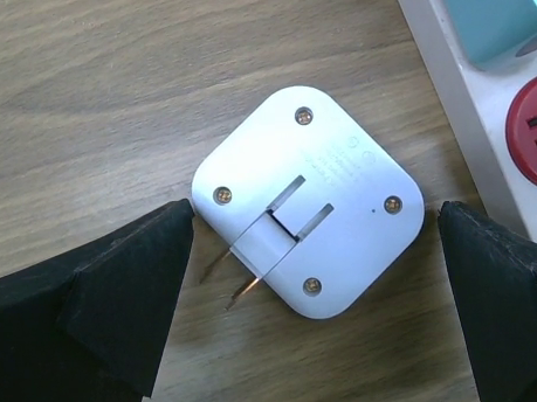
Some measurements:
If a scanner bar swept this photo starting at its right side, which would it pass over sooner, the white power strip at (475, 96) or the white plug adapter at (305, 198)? the white power strip
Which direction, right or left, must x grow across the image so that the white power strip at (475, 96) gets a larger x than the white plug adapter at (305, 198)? right
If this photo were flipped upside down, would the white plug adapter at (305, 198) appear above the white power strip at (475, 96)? yes
